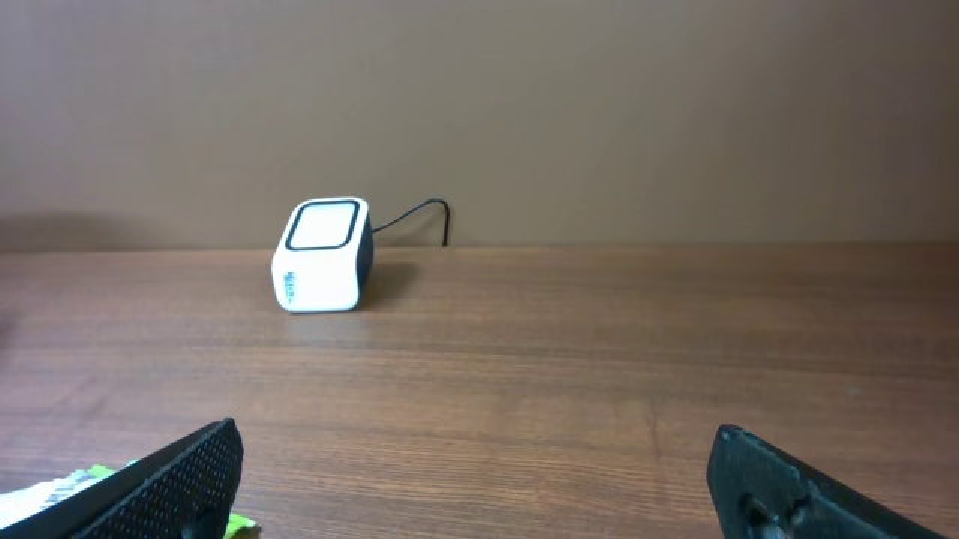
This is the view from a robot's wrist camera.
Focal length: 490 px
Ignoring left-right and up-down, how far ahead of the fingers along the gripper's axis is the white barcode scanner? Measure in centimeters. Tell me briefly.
38.5 centimetres in the pointing direction.
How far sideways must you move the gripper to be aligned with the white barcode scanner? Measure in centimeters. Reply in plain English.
15.6 centimetres left to line up with the white barcode scanner.
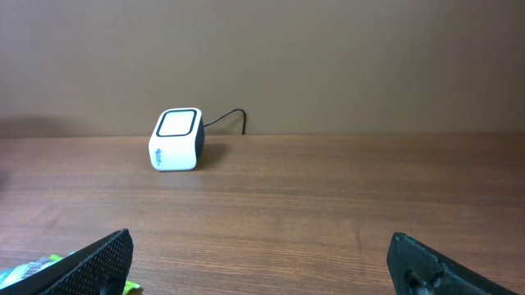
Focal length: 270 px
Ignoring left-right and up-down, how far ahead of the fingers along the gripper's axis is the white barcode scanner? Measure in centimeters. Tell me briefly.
38.5 centimetres in the pointing direction.
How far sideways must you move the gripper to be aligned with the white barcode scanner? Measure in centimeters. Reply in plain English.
15.6 centimetres left to line up with the white barcode scanner.
